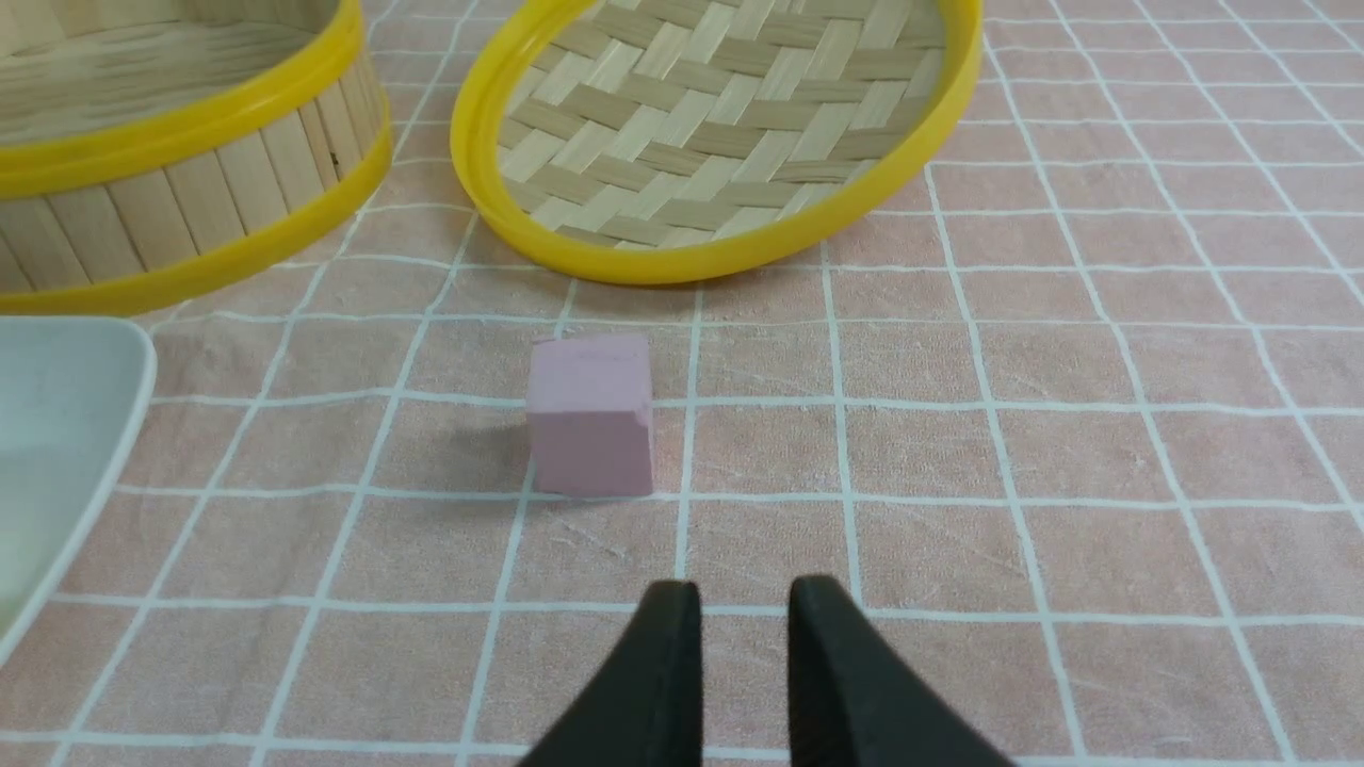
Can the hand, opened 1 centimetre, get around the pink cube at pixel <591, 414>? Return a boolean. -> False
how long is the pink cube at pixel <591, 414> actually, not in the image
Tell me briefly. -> Probably 4.9 centimetres.
